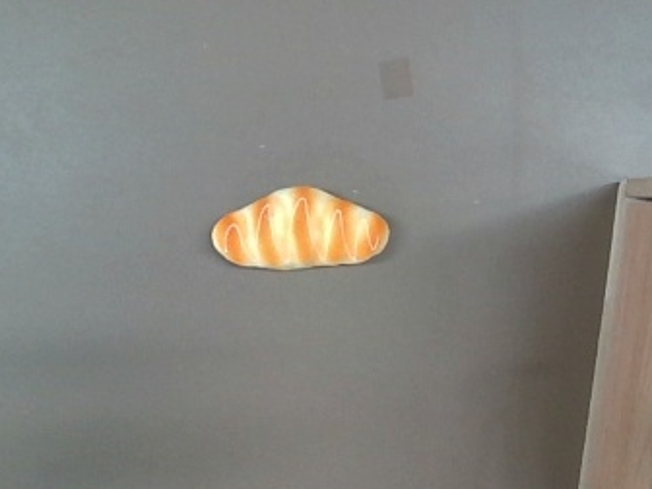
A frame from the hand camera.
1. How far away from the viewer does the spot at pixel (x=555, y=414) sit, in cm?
The spot at pixel (x=555, y=414) sits about 60.3 cm away.
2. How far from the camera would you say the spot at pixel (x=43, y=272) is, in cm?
About 61.9 cm from the camera.
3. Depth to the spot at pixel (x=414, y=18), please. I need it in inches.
About 23.3 in from the camera.
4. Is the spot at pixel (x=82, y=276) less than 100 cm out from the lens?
Yep
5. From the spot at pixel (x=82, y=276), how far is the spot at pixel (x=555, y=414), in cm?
I'd say 40.1 cm.
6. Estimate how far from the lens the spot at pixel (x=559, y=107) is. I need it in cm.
Its depth is about 59.1 cm.
